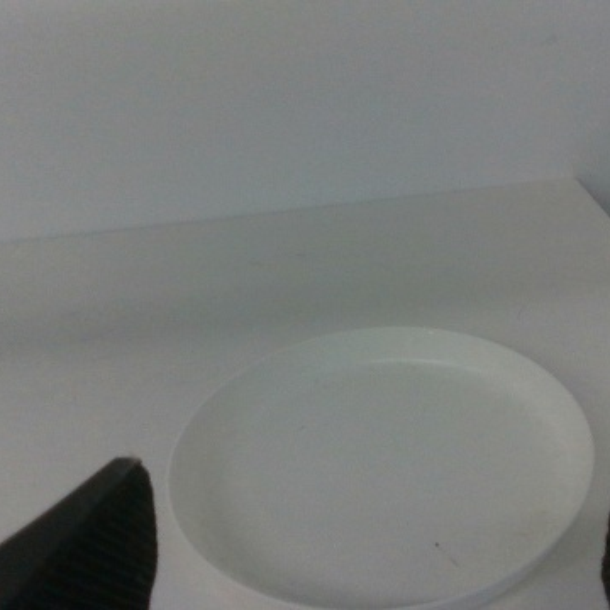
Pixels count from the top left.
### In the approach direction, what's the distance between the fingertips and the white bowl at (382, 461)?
21.0 cm

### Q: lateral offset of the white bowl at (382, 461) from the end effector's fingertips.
right 1.3 cm

